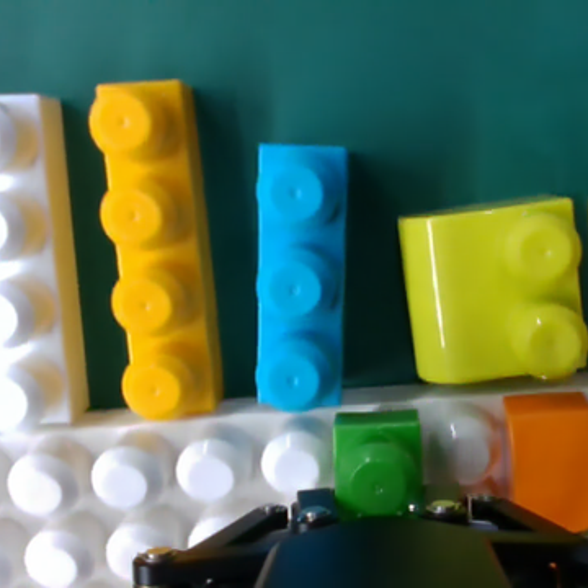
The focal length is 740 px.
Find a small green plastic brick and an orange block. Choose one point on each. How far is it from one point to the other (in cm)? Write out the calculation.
Small green plastic brick: at (378, 479), depth ≈ 22.2 cm
Orange block: at (552, 432), depth ≈ 27.2 cm
Difference in the image plane ≈ 6.4 cm
Depth difference = 27.2 - 22.2 = 5.0 cm
Straight-line distance = √(difference in the image plane² + depth difference²) = √(6.4² + 5.0²) = 8.1 cm
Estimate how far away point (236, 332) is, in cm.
31.1
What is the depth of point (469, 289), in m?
0.27
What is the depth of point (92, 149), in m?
0.30
